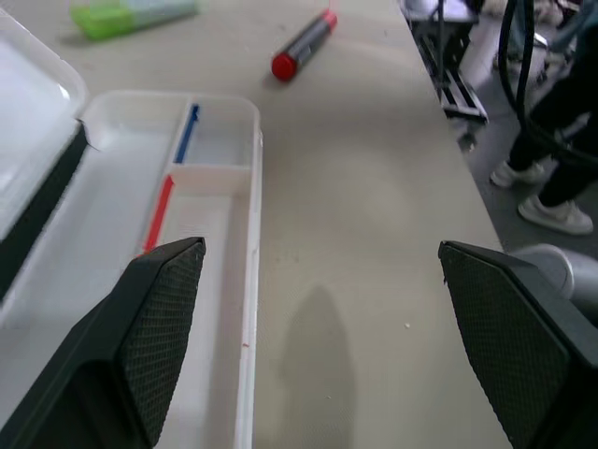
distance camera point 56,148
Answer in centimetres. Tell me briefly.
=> 15.0 centimetres.
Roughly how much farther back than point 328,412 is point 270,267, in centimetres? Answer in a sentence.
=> Point 270,267 is 3.2 centimetres farther back.
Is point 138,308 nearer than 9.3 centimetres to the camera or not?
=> yes
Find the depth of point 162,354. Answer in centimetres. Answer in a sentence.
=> The depth is 7.1 centimetres.
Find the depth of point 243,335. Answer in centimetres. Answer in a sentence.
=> Its depth is about 12.0 centimetres.
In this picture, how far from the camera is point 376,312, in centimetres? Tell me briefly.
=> 14.0 centimetres, roughly.
